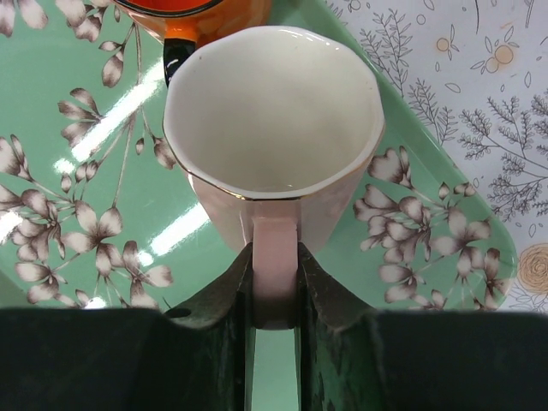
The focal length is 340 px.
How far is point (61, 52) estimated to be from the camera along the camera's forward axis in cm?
22.4

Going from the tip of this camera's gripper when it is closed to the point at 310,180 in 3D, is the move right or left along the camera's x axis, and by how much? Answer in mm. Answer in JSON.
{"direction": "right", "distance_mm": 20}

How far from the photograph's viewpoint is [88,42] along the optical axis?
0.222 meters

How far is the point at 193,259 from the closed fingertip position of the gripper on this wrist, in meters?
0.114

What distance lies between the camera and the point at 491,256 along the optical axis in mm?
238

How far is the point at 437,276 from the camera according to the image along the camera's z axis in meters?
0.246

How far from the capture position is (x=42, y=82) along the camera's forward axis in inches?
8.93

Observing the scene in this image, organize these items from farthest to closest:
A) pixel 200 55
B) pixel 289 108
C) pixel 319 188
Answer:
pixel 289 108, pixel 200 55, pixel 319 188

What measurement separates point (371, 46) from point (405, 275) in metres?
0.163

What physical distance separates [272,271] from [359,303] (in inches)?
1.54

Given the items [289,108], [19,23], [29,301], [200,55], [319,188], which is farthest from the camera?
[29,301]

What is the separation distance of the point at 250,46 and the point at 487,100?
180 mm

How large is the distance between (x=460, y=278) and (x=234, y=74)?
214 mm

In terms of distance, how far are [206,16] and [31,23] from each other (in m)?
0.158

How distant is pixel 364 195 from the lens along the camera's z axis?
23.7 centimetres

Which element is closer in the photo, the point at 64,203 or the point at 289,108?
the point at 289,108

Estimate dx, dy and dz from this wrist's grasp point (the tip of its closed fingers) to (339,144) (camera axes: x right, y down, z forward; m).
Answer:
(0.030, -0.049, 0.006)

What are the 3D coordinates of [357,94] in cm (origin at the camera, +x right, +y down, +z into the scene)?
(3.2, -4.6, 13.4)

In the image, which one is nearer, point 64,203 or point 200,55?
point 200,55

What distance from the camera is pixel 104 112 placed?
0.752 feet

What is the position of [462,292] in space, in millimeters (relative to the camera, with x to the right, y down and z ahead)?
(138, 62, 247)

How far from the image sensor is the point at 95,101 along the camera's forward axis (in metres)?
0.228

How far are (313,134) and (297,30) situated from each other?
46 millimetres

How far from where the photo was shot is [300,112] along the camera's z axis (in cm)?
16.0

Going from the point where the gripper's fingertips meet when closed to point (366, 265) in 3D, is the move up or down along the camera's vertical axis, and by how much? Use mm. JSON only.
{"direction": "down", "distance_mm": 21}

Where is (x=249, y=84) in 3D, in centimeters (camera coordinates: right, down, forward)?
(-1.3, -5.7, 15.2)
